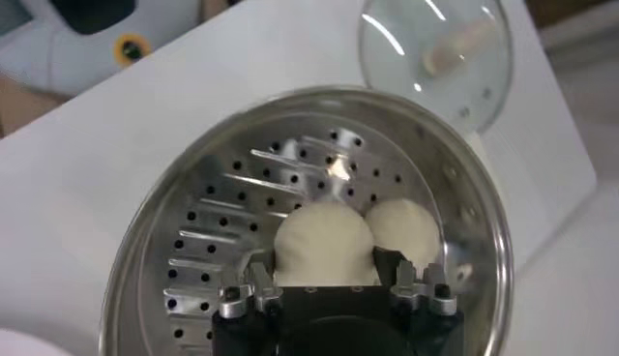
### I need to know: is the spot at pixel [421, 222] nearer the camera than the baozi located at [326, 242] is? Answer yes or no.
No

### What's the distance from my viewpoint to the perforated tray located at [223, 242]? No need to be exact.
254 mm

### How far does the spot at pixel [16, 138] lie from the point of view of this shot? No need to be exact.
329 mm

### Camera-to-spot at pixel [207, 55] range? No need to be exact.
387 mm

